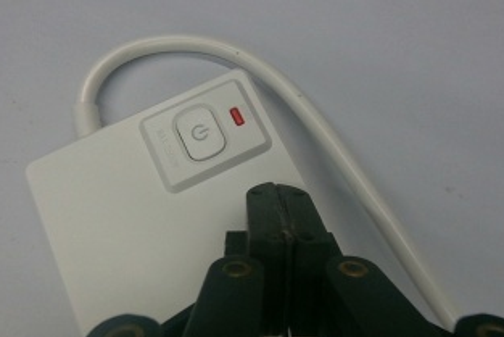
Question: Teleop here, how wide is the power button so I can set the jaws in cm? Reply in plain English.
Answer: That'd be about 1.3 cm.

